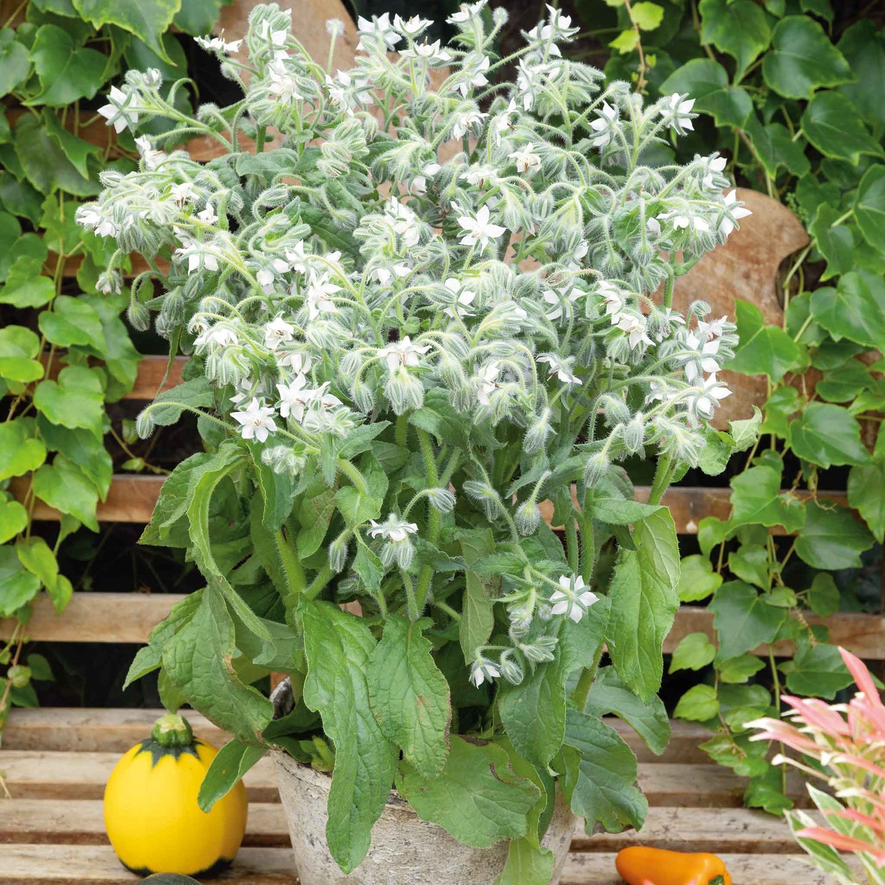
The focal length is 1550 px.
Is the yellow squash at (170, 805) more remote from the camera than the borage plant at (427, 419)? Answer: yes
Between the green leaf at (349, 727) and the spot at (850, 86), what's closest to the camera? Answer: the green leaf at (349, 727)
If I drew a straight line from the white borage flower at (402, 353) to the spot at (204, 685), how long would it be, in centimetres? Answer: ~23.2 centimetres
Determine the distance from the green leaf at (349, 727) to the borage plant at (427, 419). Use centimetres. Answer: ~16.6 centimetres
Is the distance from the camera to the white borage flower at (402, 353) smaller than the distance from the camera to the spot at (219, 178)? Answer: yes
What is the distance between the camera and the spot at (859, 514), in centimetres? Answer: ~122.4 centimetres
